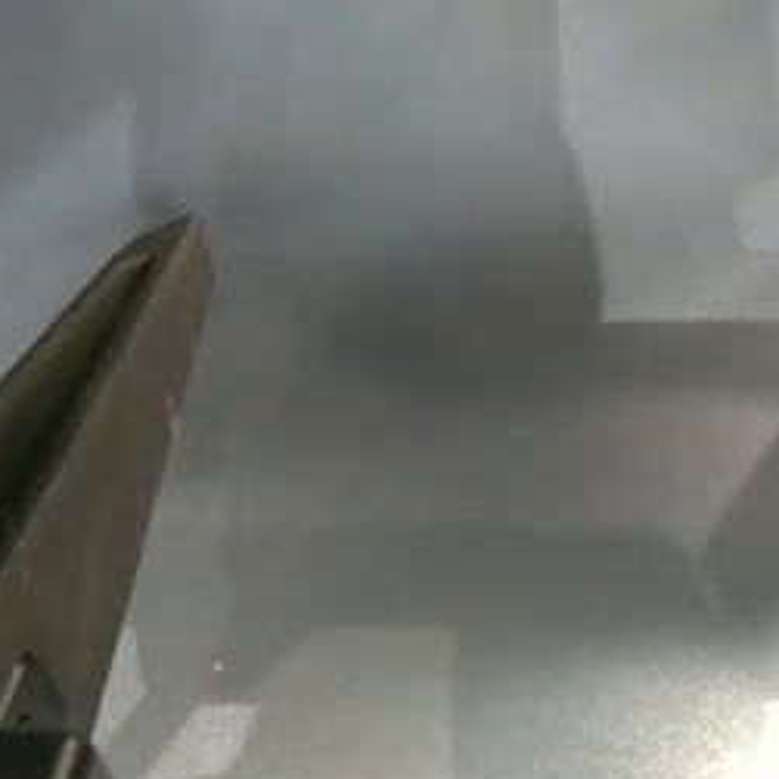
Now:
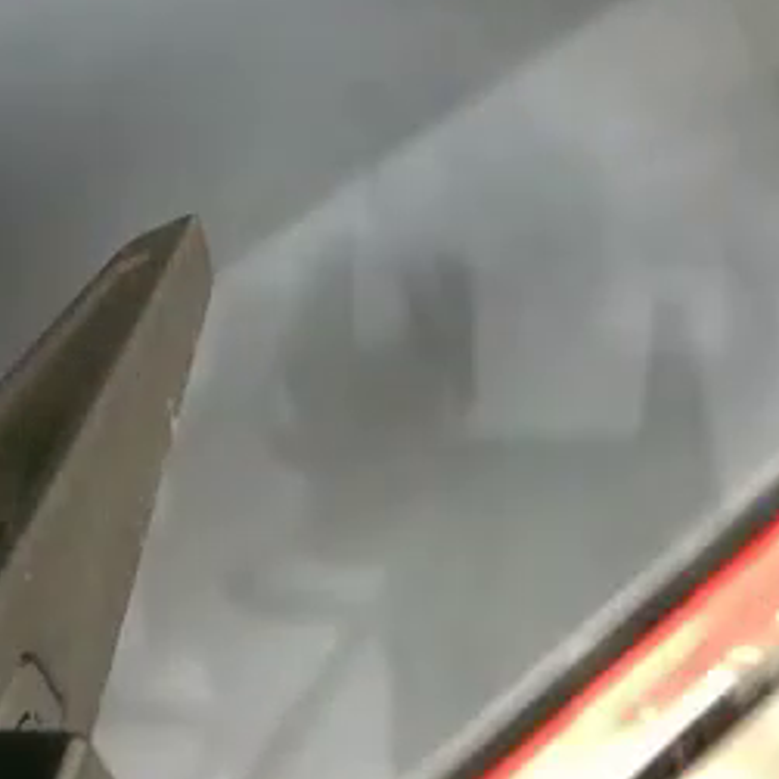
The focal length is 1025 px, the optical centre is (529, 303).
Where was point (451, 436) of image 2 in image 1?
[221, 759]
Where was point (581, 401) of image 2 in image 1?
[481, 671]
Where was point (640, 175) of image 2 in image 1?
[592, 158]
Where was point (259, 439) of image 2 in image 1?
out of view
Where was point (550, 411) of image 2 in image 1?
[419, 694]
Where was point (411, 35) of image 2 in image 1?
out of view
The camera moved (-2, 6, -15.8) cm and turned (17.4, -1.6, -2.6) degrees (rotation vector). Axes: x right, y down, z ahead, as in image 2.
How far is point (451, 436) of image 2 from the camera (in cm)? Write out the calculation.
Match in image 1: (221, 759)
Lens distortion: small
With the camera's turn undone = (221, 759) rotated by (-17.4, 1.6, 2.6) degrees = (158, 1180)
Disparity in y = 1180 - 436 = 744 px
Pixels from centre = 1180 - 303 = 877 px
Depth = (focal length * move down - pixels from centre * move ahead) / disparity = (1025 * 6 - 877 * (-15.8)) / 744 = (6150 - (-13856.6)) / 744 = 20006.6 / 744 = 26.9 cm
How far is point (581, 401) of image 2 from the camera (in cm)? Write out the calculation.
Match in image 1: (481, 671)
Lens distortion: small
With the camera's turn undone = (481, 671) rotated by (-17.4, 1.6, 2.6) degrees = (476, 1076)
Disparity in y = 1076 - 401 = 675 px
Pixels from centre = 1076 - 303 = 773 px
Depth = (focal length * move down - pixels from centre * move ahead) / disparity = (1025 * 6 - 773 * (-15.8)) / 675 = (6150 - (-12213.4)) / 675 = 18363.4 / 675 = 27.2 cm
